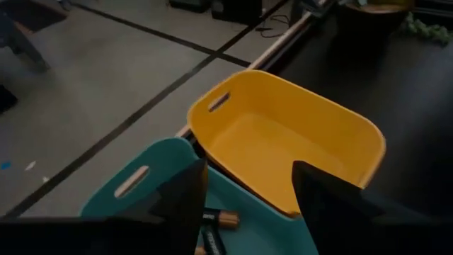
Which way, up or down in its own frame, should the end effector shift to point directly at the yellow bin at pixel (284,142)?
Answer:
Down.
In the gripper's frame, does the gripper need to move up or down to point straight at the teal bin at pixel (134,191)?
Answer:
Down.
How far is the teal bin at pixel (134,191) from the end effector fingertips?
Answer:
Roughly 130 millimetres.
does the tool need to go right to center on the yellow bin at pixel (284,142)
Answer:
Yep.
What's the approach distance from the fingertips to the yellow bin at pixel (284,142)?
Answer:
Roughly 139 millimetres.
